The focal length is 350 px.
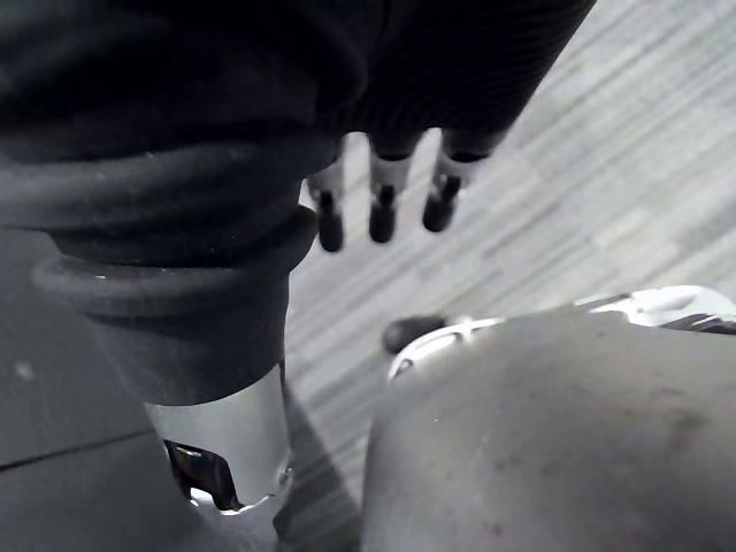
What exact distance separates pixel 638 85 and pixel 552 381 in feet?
2.084

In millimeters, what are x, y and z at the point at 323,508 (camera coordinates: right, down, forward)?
(-60, 362, 572)

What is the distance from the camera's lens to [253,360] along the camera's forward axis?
0.070 m

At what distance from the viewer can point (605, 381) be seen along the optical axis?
0.105m

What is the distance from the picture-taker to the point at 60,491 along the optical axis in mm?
276

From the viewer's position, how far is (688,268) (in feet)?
1.583

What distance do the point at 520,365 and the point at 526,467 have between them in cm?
4.6

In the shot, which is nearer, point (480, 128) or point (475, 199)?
point (480, 128)

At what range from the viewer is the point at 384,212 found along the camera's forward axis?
0.620ft

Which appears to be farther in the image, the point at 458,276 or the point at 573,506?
the point at 458,276

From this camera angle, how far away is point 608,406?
96 mm

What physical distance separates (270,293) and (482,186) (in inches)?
22.23

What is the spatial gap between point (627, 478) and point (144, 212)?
10.8cm

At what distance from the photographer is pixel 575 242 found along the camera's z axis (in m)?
0.516

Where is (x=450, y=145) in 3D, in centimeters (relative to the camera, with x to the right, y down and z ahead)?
(2.9, -4.6, 11.1)

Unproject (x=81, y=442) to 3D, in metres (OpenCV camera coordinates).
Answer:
(-0.253, 0.138, 0.311)

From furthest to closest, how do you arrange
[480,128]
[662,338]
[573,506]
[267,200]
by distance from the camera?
1. [662,338]
2. [480,128]
3. [573,506]
4. [267,200]

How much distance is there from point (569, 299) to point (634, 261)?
0.331 feet

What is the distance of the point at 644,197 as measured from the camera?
50.1cm

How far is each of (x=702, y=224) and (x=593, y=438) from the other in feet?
1.943

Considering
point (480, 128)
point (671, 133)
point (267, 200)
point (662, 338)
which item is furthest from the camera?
point (671, 133)

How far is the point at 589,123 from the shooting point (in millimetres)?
527

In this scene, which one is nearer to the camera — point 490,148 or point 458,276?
point 490,148
